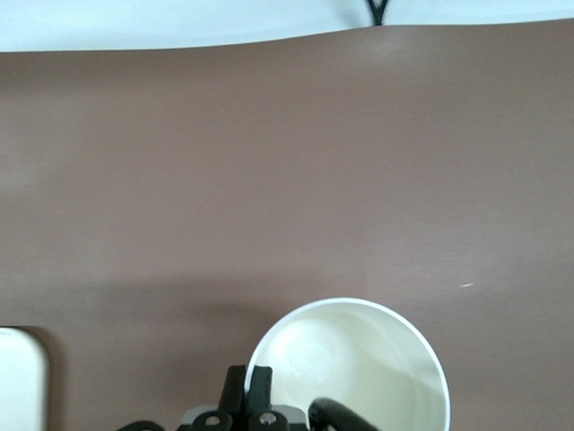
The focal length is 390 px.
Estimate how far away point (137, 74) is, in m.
0.324
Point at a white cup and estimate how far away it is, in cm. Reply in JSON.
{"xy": [349, 351], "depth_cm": 19.4}
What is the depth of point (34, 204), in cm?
31.8
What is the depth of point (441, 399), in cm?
14.9
